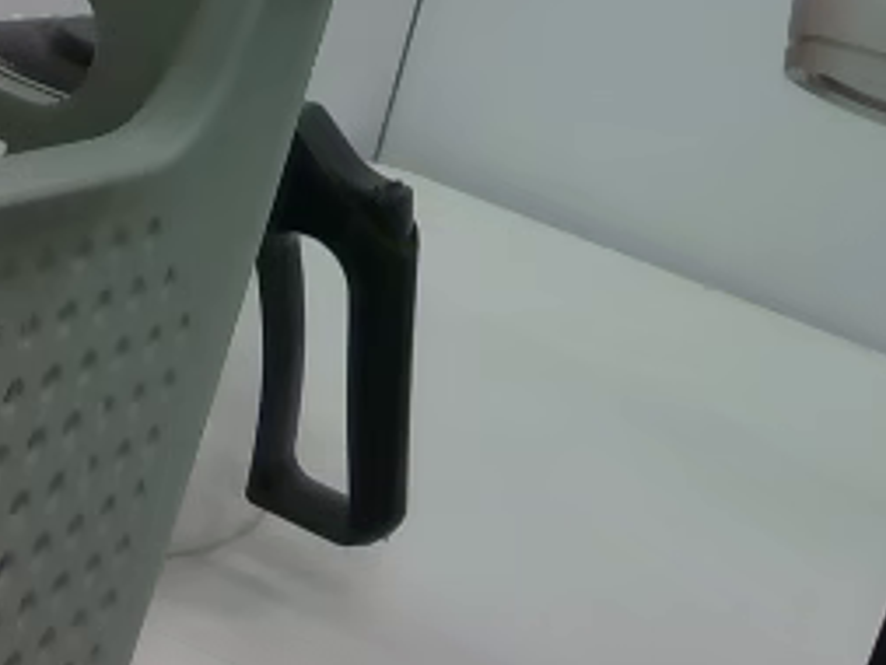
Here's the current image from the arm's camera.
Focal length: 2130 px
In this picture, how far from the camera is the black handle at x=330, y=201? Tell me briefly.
50.6 centimeters from the camera.

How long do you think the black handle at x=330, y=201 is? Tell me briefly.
Estimated 9.9 centimeters.

